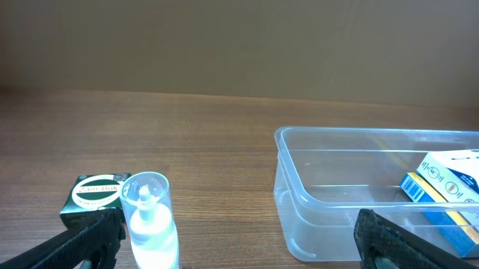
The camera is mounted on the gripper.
To bring the tool in line with the white box @ (447, 168), nudge it right.
From the end effector fingertips to the green Zam-Buk box @ (93, 196) it is 0.252 m.
